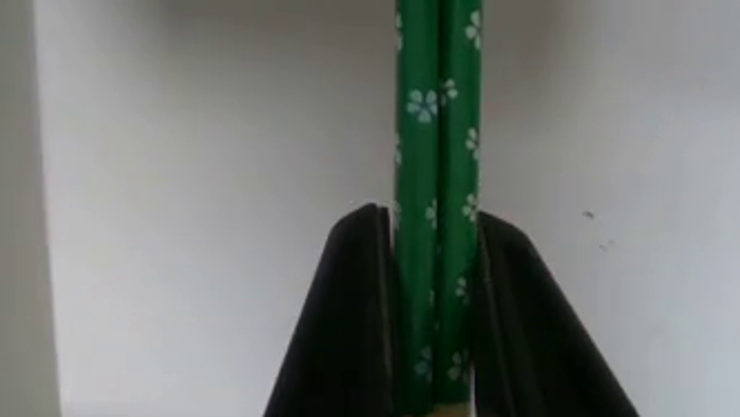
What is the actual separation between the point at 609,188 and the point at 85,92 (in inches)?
4.81

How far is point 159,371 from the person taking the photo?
7.76 inches

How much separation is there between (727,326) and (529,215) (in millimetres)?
57

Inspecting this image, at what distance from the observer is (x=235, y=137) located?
6.69 inches

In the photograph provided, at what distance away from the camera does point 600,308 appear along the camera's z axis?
175 millimetres

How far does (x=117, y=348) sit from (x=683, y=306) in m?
0.15

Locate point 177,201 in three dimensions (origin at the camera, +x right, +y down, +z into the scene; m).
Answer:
(-0.047, -0.001, 0.177)

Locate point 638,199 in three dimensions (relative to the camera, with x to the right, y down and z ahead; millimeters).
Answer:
(62, -2, 167)

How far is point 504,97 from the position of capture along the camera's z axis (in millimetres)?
162

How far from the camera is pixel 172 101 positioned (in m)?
0.17

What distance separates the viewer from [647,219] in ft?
0.55

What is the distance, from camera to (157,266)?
184 mm

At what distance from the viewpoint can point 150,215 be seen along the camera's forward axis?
0.589 feet

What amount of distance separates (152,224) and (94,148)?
22 millimetres

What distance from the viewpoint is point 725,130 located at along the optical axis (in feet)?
0.52

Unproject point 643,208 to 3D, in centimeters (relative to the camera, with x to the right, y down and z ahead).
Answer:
(6.3, 0.0, 16.8)

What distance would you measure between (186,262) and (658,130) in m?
0.12
